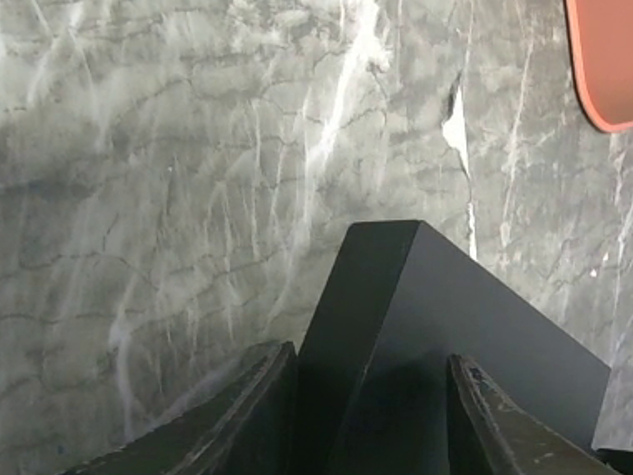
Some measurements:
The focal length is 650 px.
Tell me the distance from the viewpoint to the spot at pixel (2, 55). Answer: About 4.8 inches.
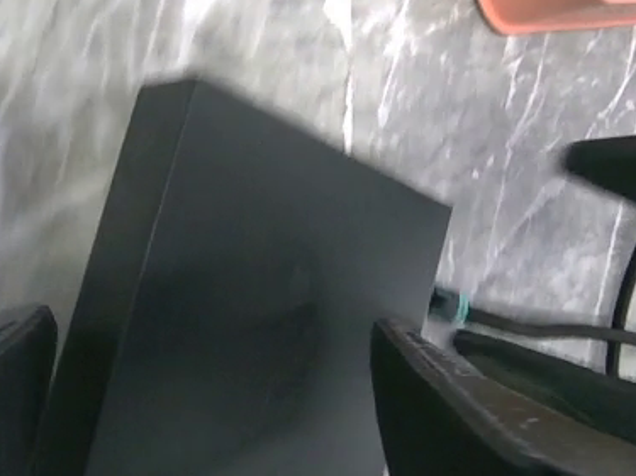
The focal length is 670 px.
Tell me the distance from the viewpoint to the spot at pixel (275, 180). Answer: About 6.2 inches.
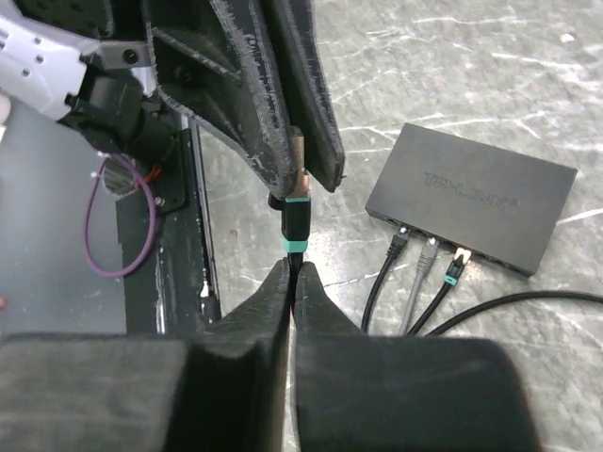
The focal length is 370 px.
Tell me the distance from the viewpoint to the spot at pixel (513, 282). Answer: About 13.0 inches.
